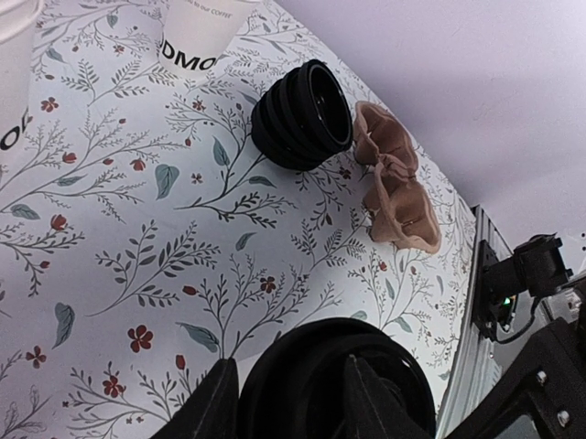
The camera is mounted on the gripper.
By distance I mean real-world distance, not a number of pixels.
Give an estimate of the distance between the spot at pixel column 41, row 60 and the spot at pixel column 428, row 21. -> Roughly 579 mm.
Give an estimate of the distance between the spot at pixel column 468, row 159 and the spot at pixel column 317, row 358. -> Roughly 616 mm.
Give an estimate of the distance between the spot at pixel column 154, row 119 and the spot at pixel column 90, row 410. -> Roughly 229 mm.
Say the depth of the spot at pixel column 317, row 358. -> Roughly 94 mm.
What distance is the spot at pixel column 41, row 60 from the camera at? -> Roughly 203 mm.
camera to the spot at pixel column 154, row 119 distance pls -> Roughly 248 mm.
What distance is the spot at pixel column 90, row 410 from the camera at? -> Roughly 129 mm.
